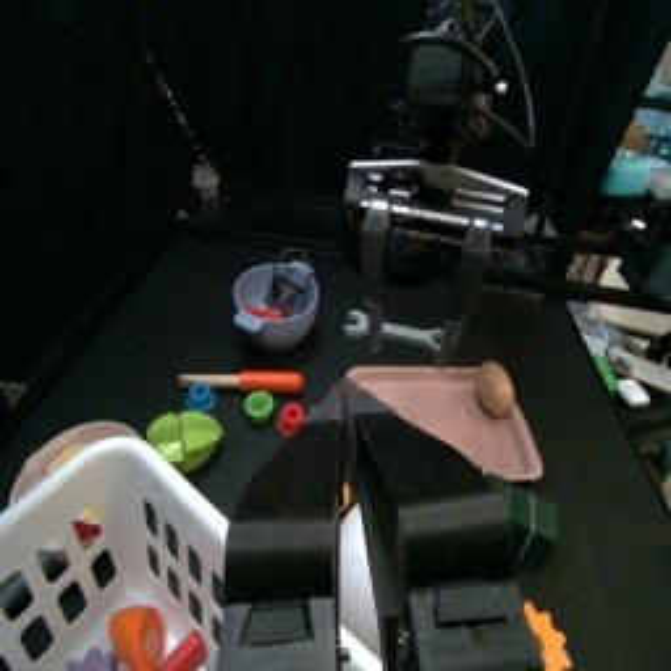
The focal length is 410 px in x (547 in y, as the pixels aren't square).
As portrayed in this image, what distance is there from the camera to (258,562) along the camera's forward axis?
70 mm

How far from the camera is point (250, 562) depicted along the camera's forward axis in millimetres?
70

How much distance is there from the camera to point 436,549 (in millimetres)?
71

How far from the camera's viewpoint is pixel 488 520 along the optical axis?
2.83 inches

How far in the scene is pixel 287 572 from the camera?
0.07 meters

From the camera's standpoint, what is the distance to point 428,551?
7.1cm

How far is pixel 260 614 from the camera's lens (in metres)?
0.07

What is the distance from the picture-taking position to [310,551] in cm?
7.0

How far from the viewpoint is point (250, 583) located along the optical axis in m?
0.07
